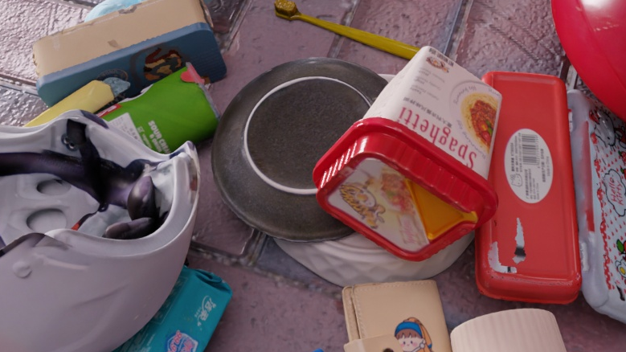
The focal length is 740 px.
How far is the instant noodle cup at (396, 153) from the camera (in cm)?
55.4
